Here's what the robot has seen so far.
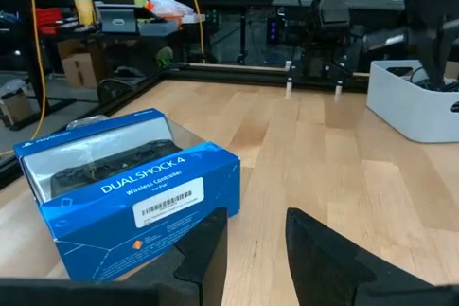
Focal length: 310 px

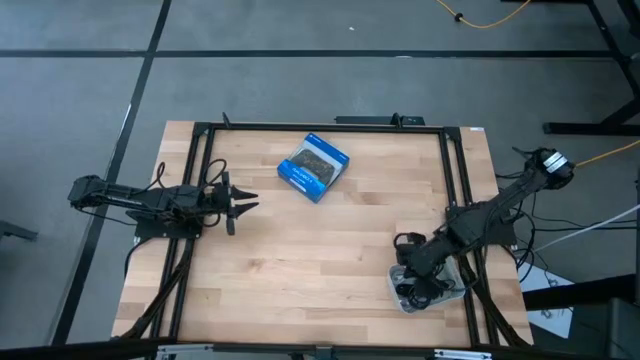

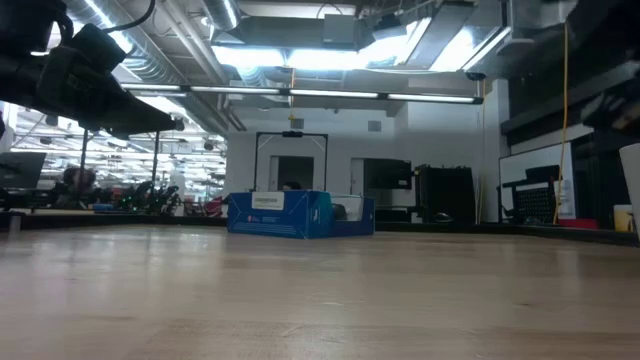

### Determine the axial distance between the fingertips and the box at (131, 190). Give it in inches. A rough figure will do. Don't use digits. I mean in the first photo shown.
five inches

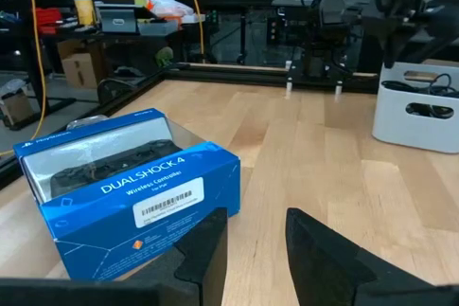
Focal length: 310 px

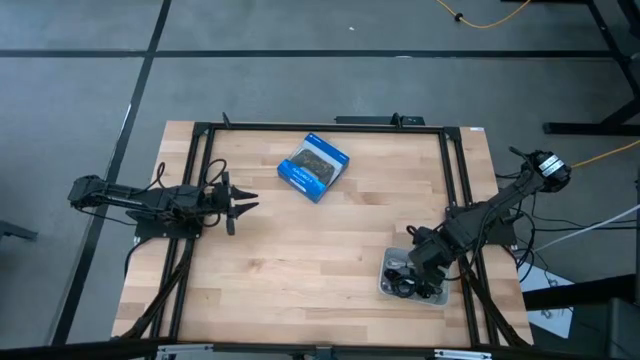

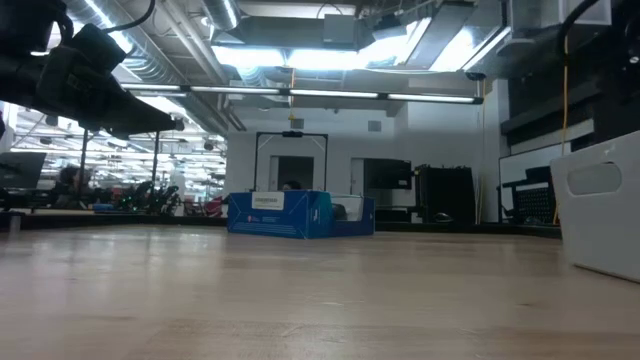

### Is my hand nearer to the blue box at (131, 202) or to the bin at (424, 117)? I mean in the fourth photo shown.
the blue box

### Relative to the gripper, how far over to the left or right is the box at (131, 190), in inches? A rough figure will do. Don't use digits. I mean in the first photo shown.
four inches left

